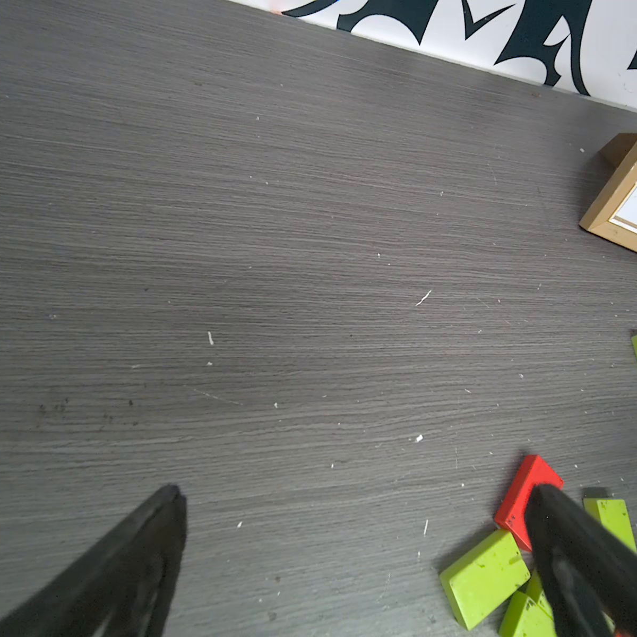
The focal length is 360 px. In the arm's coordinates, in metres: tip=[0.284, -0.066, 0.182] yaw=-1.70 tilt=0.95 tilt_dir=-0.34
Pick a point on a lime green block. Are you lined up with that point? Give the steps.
Lime green block: at (480, 580)
Where the gripper would land if lowered vertically: (282, 496)
Offset right in the picture ≈ 0.137 m
Offset up in the picture ≈ -0.049 m
Picture right, in the arm's axes = (cos(yaw), sin(yaw)) = (cos(-1.70), sin(-1.70)) = (-0.129, -0.992)
Picture up, in the arm's axes = (-sin(yaw), cos(yaw)) = (0.992, -0.129)
Move = offset right × picture right + offset up × picture up = 0.137 × (-0.129, -0.992) + (-0.049) × (0.992, -0.129) = (-0.066, -0.130) m
Target = tip + move = (0.284, -0.066) + (-0.066, -0.130) = (0.218, -0.196) m
Length of the move = √((-0.066)² + (-0.130)²) = 0.146 m
Lined up (within 0.02 m)? 0.146 ≥ 0.02, so no
